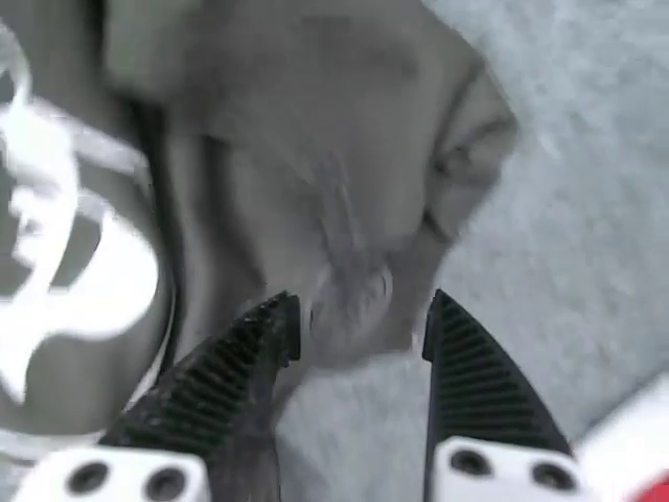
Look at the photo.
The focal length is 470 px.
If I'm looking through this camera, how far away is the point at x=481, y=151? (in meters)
0.163m
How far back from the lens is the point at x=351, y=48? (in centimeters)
14.7cm
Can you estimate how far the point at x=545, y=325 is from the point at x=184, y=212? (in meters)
0.143m
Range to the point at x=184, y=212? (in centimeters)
16.6cm
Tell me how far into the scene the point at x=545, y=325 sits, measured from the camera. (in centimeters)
18.7cm
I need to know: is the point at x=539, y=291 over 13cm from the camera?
yes
